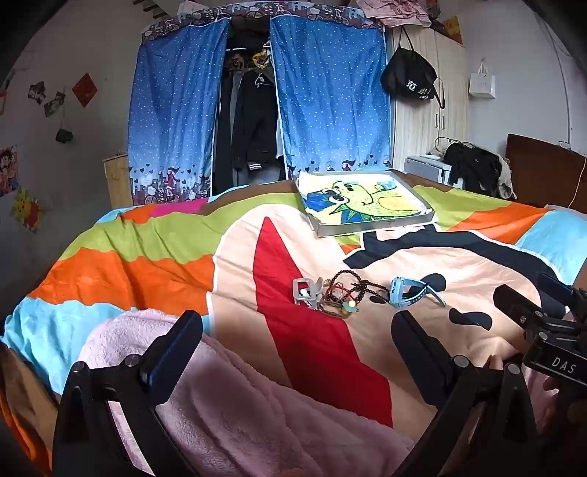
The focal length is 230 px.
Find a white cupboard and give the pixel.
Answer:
[429,103]

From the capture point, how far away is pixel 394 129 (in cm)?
115.9

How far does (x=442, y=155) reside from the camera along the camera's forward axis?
3.594 ft

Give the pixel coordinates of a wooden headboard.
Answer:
(547,173)

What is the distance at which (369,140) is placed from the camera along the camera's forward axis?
1.113 metres

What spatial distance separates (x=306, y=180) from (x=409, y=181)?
0.386m

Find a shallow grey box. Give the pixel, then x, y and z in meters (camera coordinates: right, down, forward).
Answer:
[361,202], at (0.182, -0.121, 0.583)

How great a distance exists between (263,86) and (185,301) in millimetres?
1258

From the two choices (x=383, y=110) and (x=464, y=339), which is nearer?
(x=464, y=339)

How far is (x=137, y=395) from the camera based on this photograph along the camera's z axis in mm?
46

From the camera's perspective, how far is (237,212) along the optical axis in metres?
0.538

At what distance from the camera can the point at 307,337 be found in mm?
264

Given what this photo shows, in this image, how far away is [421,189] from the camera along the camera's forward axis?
0.646 meters

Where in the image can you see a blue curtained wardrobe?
(257, 110)

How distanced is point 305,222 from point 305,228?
0.015 m

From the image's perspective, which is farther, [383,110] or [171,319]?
[383,110]

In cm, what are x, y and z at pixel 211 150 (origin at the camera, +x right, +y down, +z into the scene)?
(-46.1, -53.8, 111.3)

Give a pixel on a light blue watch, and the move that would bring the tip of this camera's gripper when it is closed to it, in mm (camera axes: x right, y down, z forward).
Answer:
(411, 292), offset (212, 48, 233)

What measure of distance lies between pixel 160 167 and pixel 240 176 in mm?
504

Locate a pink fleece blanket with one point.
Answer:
[235,404]

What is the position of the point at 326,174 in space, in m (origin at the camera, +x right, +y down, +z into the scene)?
(0.095, -0.218, 0.647)

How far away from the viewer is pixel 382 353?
0.248m
